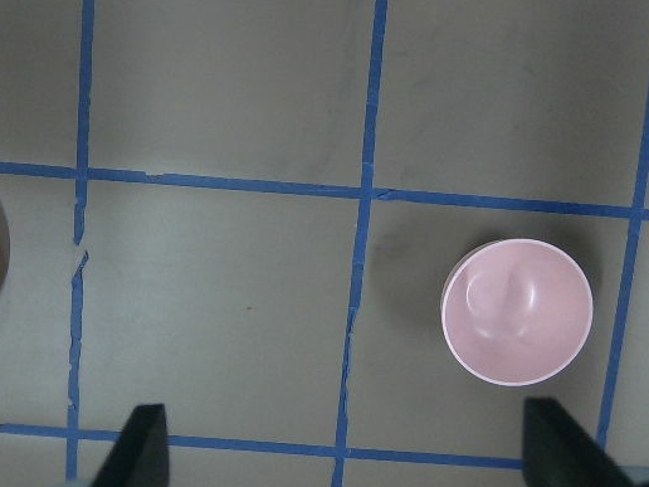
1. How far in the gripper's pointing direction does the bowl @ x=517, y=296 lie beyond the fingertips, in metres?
Along where the gripper points, the separation between its tips and the bowl @ x=517, y=296 is 0.35 meters.
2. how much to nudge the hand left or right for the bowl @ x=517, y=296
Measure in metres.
To line the gripper up with the bowl @ x=517, y=296, it needs to move 0.18 meters right.
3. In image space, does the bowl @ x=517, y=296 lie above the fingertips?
Yes.
